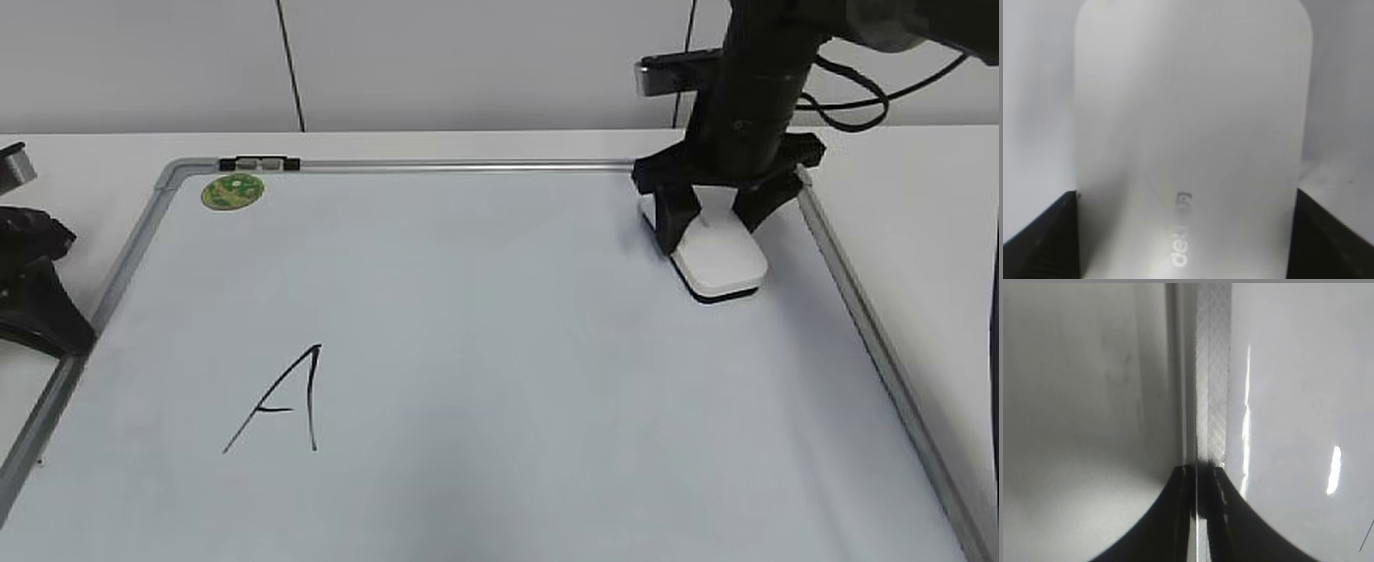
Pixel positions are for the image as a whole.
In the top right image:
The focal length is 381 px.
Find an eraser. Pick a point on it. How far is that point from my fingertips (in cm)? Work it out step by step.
Where the fingertips would meet: pixel (1180, 216), depth ≈ 12.1 cm
Eraser: pixel (1191, 142), depth ≈ 10.4 cm
Forward = object depth - fingertip depth = 10.4 - 12.1 = -1.7 cm
Right of the fingertips ≈ 0.3 cm
Down from the fingertips ≈ -2.4 cm
Total distance = √(forward² + right² + down²) = √((-1.7)² + 0.3² + (-2.4)²) = 3.0 cm
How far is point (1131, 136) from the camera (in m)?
0.105
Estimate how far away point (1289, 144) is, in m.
0.103
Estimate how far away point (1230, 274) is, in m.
0.112
